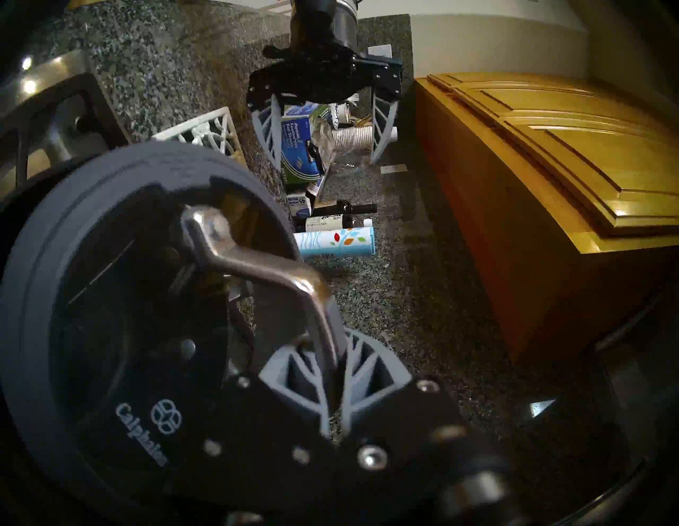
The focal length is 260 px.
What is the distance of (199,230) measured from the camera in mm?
76

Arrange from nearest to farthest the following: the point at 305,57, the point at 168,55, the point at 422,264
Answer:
the point at 305,57
the point at 168,55
the point at 422,264

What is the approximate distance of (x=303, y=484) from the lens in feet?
0.15

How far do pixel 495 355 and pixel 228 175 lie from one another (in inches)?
21.35

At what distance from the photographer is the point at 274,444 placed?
54 millimetres

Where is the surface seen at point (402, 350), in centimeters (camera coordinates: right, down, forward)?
(13.4, 17.7, 50.2)

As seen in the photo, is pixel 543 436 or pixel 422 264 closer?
pixel 543 436

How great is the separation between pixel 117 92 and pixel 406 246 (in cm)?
67.9

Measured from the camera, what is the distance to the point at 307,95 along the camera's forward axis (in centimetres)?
25.5

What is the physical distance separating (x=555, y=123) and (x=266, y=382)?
753 mm

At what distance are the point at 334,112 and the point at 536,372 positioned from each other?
968 mm

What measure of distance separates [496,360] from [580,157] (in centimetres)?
39.9

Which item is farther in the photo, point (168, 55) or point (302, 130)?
point (302, 130)

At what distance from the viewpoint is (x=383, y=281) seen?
2.113 feet

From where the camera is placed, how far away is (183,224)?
2.97 inches

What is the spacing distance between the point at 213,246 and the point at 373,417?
6.7cm

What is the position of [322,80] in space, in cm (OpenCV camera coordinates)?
(-1.2, -17.9, 23.9)

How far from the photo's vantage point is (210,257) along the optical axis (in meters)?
0.08

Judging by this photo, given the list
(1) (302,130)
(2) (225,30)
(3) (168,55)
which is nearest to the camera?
(3) (168,55)

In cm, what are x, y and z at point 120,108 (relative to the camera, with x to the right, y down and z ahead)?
(-20.7, -14.8, 20.5)

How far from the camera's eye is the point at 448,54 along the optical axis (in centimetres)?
107.4

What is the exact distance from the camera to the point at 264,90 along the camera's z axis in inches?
8.60

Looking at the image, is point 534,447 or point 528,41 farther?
point 528,41
